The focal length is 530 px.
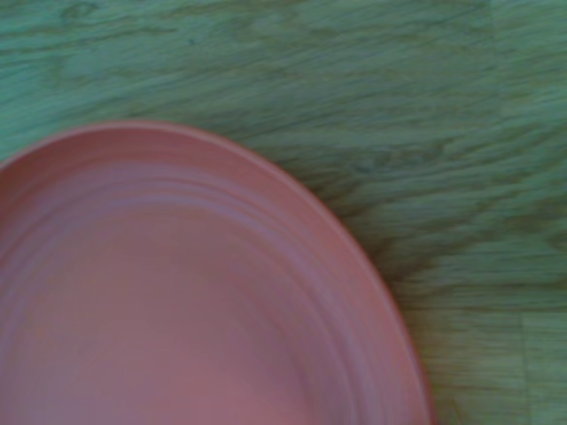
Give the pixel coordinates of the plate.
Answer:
[177, 300]

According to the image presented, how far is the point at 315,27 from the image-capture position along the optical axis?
7.31 inches
